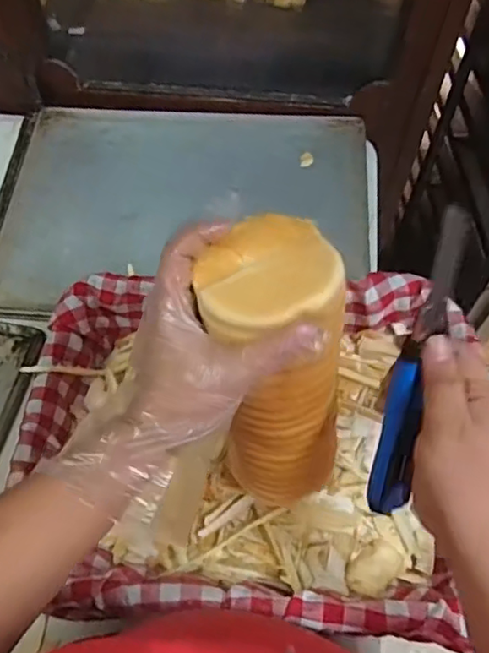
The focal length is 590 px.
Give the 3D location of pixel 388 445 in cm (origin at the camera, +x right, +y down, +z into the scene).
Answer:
(9.4, 7.8, 39.7)

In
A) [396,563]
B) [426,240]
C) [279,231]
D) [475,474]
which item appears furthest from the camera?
[426,240]

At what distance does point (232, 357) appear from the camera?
33.2 centimetres

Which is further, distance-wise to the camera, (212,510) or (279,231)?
(212,510)

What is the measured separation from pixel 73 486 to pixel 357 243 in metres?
0.46

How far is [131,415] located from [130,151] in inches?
21.14

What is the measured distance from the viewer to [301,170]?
2.530ft

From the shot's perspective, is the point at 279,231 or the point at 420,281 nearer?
the point at 279,231

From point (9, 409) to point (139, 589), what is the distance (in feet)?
0.85

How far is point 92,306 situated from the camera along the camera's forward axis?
0.60 meters

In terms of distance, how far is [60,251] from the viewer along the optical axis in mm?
705

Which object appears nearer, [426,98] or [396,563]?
[396,563]

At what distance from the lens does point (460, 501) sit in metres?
0.34

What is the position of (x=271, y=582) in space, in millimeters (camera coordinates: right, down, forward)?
(21, 209, 493)

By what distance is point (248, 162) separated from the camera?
0.80 metres

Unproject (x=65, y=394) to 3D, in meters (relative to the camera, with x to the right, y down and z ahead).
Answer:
(-0.172, 0.065, 0.561)

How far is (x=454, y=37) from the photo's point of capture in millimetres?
688

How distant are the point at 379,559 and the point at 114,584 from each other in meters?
0.22

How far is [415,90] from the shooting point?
0.77 m

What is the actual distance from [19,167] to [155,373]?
1.797 feet

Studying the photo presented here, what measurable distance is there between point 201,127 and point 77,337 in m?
0.42

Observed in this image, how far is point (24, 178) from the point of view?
0.76m

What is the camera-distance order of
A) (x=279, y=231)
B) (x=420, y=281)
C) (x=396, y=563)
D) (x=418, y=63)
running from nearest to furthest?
(x=279, y=231) → (x=396, y=563) → (x=420, y=281) → (x=418, y=63)
